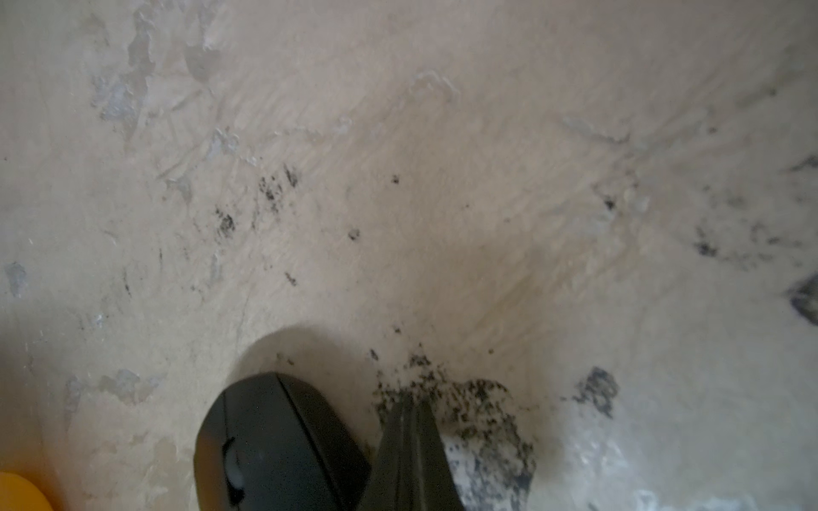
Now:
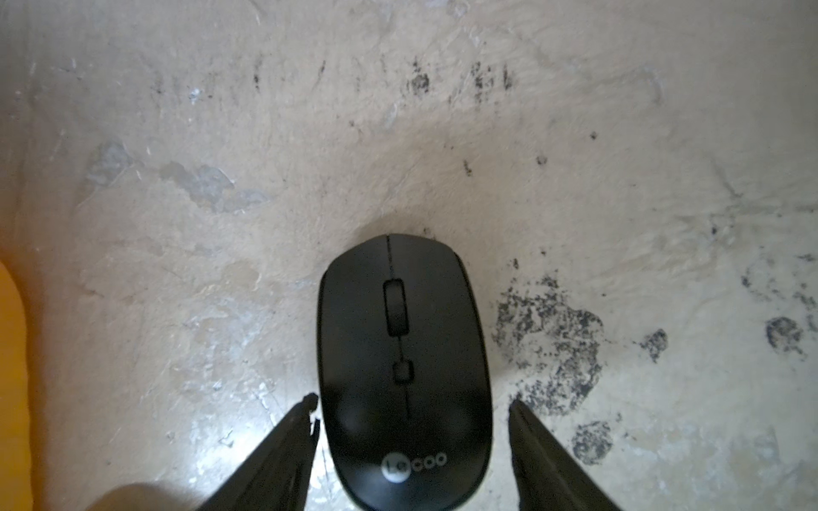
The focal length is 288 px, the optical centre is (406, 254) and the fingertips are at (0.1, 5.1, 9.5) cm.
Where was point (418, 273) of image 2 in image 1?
[247, 423]
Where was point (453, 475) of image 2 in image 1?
out of view
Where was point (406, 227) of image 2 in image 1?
[262, 360]
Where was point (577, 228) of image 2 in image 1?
[423, 287]
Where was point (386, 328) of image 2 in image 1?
[228, 498]
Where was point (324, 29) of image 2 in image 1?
[152, 224]
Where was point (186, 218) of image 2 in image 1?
[122, 416]
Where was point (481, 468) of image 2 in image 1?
out of view
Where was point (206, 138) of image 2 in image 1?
[114, 349]
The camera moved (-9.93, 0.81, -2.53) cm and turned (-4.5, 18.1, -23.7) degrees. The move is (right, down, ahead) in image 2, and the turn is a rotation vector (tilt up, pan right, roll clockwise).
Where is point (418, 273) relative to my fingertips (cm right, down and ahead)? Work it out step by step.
Same point in image 1: (247, 423)
Lens distortion: small
Without the rotation = (247, 423) rotated by (4.5, -18.1, 23.7) degrees = (35, 323)
Parallax in x = 35 - 418 = -383 px
Pixels from centre = 35 - 406 = -371 px
Depth = (focal length * move right - pixels from centre * move ahead) / parallax = (288 * (-9.93) - (-371) * (-2.53)) / (-383) = (-2859.84 - 938.63) / (-383) = -3798.47 / (-383) = 9.9 cm
Right of the camera = (x - centre x) * depth / focal length = (418 - 406) * 9.9 / 288 = 0.4 cm
Down from the camera = (y - centre y) * depth / focal length = (273 - 254) * 9.9 / 288 = 0.7 cm
Offset = (right, down, depth) - fingertips = (0.4, 0.7, 9.9) - (0.1, 5.1, 9.5) = (0.3, -4.4, 0.4) cm
Between the fingers? no
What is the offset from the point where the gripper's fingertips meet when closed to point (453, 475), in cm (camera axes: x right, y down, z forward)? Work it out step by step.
Same point in image 1: out of view, so can't triangulate
Depth by eye ~ 8.7 cm
Right of the camera ~ 1.4 cm
Down from the camera ~ 6.3 cm
Offset = (right, down, depth) - fingertips = (1.4, 6.3, 8.7) - (0.1, 5.1, 9.5) = (1.3, 1.2, -0.8) cm
Between the fingers? yes
